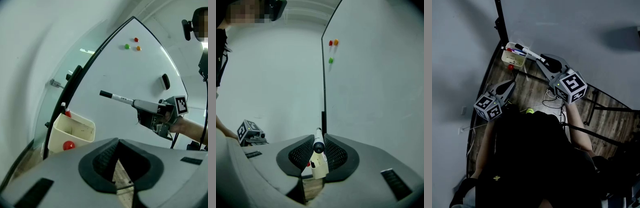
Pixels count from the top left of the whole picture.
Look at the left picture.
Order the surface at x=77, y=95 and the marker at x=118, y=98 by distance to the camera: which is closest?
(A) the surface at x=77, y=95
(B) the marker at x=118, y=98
B
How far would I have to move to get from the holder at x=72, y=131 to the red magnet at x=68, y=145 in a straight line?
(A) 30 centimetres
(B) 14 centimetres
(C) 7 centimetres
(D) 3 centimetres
C
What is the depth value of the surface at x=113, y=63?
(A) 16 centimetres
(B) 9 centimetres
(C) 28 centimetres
C
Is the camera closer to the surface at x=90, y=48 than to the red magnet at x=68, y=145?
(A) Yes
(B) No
B
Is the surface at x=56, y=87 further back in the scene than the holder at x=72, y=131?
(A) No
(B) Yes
B
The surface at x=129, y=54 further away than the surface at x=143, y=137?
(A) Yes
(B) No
B
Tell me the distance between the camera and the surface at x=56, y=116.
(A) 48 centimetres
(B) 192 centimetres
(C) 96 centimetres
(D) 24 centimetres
D
